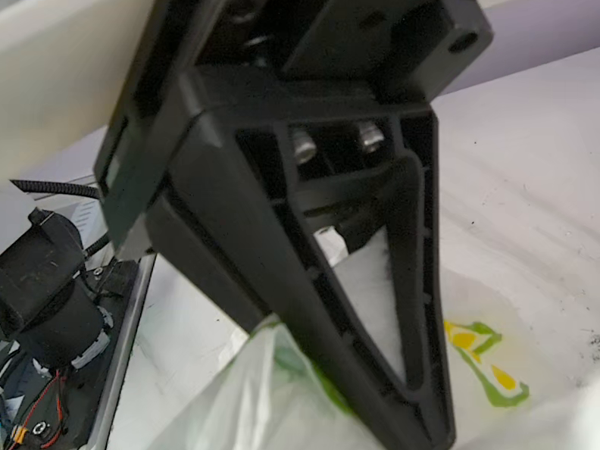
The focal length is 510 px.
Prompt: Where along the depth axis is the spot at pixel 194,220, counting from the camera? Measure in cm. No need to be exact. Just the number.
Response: 12

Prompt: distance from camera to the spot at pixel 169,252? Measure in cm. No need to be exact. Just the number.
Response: 13

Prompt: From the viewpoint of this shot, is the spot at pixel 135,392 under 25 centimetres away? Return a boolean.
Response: False

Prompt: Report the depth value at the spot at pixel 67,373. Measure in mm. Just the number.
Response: 520

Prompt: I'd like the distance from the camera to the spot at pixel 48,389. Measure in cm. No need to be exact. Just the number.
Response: 52

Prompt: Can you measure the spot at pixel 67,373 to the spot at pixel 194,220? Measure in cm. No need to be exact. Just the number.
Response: 46

